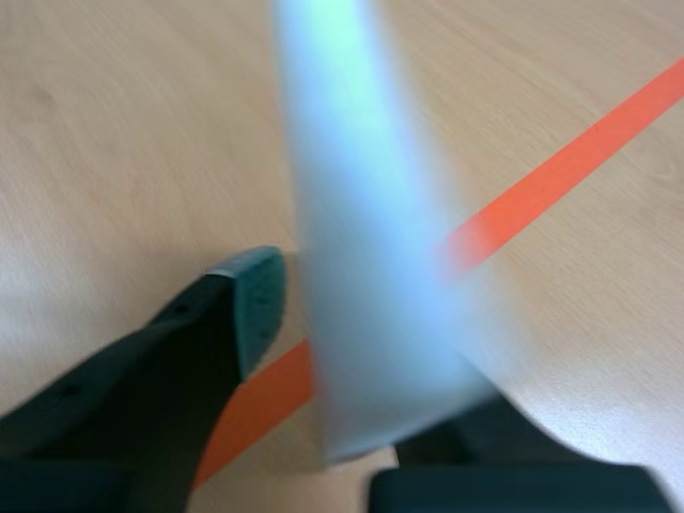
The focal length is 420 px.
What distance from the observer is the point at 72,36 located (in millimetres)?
269

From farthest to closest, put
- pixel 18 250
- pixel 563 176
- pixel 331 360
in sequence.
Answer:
pixel 563 176 → pixel 18 250 → pixel 331 360

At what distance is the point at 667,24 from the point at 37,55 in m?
0.429

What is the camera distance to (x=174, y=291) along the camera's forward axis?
7.15 inches

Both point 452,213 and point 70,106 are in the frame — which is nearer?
point 452,213

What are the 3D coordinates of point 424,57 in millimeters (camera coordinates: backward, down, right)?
(-269, -128, 49)

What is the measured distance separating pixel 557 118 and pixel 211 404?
243mm

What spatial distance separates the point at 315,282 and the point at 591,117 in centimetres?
19.9

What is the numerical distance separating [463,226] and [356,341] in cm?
8.4

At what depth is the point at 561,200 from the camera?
214 mm

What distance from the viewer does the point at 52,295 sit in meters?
0.179

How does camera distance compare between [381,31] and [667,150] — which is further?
[381,31]

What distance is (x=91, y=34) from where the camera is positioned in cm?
27.1

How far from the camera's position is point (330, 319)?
0.164 meters

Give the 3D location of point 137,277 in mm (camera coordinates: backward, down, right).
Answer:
(-184, 10, -94)

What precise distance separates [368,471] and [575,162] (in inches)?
7.55

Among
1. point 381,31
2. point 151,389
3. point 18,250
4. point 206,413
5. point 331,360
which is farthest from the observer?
point 381,31

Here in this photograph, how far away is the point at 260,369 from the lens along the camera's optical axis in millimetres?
166

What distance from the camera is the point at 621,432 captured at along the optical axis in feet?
0.523

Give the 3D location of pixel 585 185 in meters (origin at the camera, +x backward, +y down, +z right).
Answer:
(-0.220, -0.037, 0.126)

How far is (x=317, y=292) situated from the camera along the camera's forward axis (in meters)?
0.170

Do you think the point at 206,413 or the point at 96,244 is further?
the point at 96,244

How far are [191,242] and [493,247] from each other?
0.465 ft
